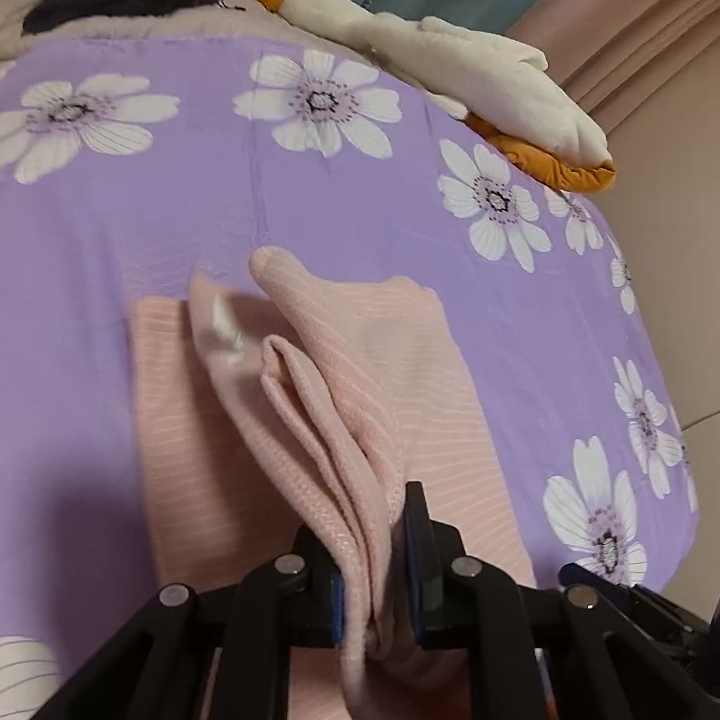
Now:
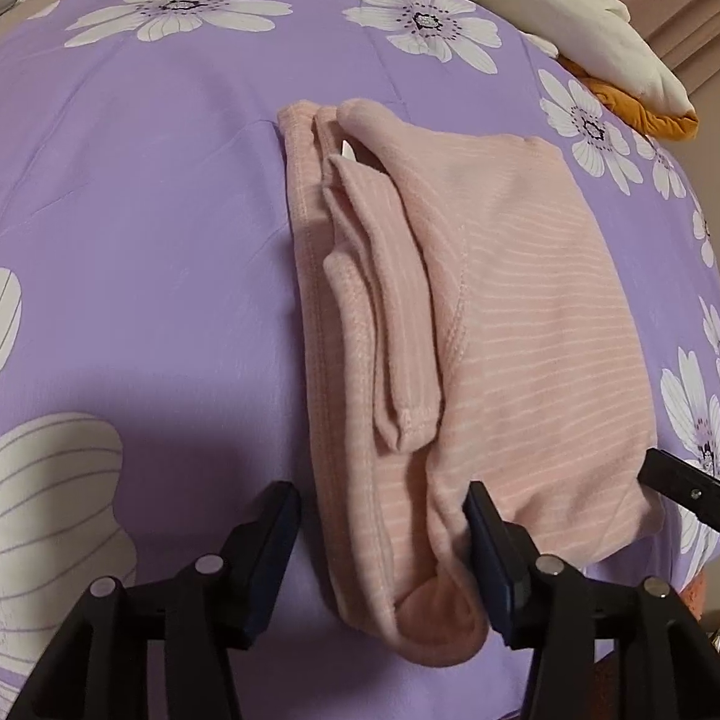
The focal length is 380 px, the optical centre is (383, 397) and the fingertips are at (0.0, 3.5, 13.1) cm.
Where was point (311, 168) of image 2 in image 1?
[153, 391]
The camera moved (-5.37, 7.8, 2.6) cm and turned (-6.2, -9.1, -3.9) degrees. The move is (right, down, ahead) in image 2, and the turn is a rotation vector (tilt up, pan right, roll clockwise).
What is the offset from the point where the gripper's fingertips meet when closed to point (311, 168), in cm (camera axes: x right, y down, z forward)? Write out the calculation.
Match in image 1: (153, 391)
Lens distortion: too large to triangulate
Depth ≈ 14.7 cm
Right of the camera ≈ -3.2 cm
Down from the camera ≈ -10.4 cm
From the fingertips = (right, down, depth) - fingertips = (-3.2, -10.4, 14.7) - (0.0, 3.5, 13.1) = (-3.2, -13.9, 1.6) cm
Would the fingertips close on that exact spot? no
